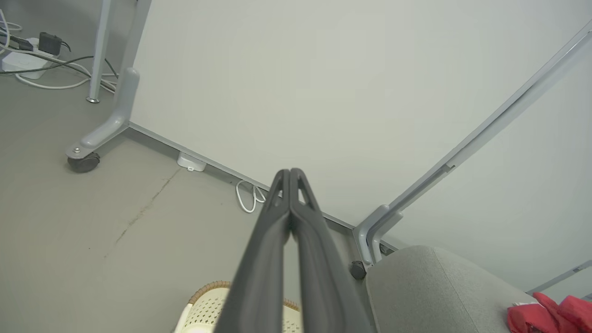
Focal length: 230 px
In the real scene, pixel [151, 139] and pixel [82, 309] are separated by 540 millimeters, point to point.
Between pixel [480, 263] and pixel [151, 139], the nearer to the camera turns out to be pixel [151, 139].
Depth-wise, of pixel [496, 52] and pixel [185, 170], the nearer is pixel [496, 52].
